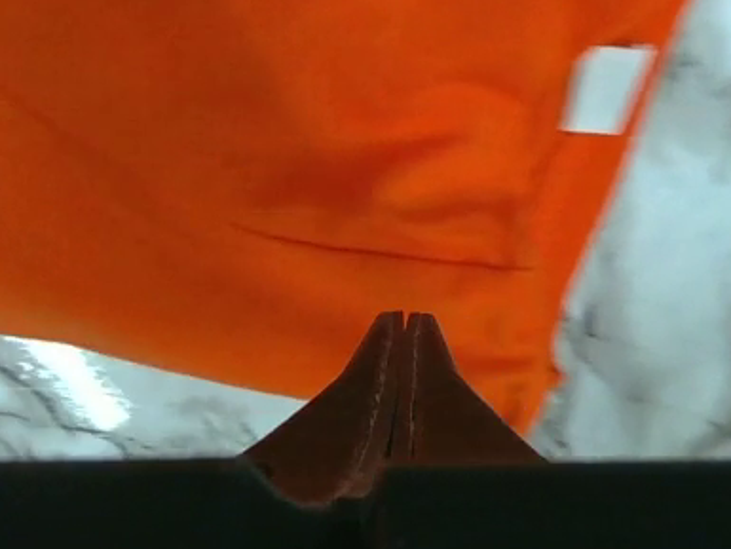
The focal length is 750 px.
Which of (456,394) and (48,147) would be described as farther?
(48,147)

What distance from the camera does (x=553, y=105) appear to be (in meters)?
0.209

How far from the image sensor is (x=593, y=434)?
29.1 centimetres

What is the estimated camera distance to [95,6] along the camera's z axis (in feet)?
0.559

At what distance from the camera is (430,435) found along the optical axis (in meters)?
0.087

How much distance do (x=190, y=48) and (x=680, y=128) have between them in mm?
156

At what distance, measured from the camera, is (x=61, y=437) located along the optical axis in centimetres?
22.1

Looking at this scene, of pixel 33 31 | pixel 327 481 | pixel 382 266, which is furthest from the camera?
pixel 382 266

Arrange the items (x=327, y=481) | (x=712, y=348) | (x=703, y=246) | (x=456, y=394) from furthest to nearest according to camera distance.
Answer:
(x=712, y=348), (x=703, y=246), (x=456, y=394), (x=327, y=481)

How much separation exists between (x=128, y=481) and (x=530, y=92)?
189 millimetres

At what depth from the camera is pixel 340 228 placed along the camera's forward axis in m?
0.210

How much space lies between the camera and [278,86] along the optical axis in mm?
187

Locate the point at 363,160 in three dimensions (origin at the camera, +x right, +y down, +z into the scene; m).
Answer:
(0.000, -0.031, 0.200)

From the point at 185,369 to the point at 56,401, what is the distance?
0.035 meters

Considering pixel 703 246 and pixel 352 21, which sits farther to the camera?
pixel 703 246

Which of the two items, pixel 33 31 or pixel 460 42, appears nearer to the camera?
pixel 33 31

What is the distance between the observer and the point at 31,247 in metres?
0.189

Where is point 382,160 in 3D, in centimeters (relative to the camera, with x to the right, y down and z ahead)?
(0.5, -3.1, 20.2)

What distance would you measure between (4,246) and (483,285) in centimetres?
13.2

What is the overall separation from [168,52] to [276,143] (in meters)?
0.034

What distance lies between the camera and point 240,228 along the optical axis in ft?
0.664

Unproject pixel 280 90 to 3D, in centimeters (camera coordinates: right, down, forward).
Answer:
(-2.1, -4.6, 18.7)

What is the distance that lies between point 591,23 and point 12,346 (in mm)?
179
